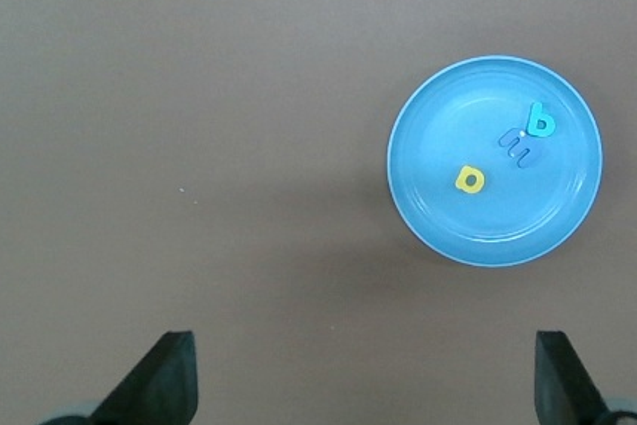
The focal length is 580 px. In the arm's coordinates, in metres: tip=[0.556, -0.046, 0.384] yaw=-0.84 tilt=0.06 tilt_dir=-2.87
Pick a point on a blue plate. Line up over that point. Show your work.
Blue plate: pixel (493, 153)
Going straight down, the gripper lands at: (404, 136)
Gap right in the image ≈ 0.084 m
Gap up in the image ≈ -0.020 m
Image right, in the arm's axes = (cos(yaw), sin(yaw)) = (cos(-0.84), sin(-0.84)) = (0.667, -0.745)
Image up, in the arm's axes = (-sin(yaw), cos(yaw)) = (0.745, 0.667)
Move = gap right * image right + gap up * image up = 0.084 * (0.667, -0.745) + (-0.020) * (0.745, 0.667) = (0.041, -0.076) m
New position = tip + move = (0.556, -0.046) + (0.041, -0.076) = (0.597, -0.122) m
Length of the move = sqrt(0.041^2 + (-0.076)^2) = 0.086 m
Lined up before moving (within 0.02 m)? 0.086 >= 0.02, so no
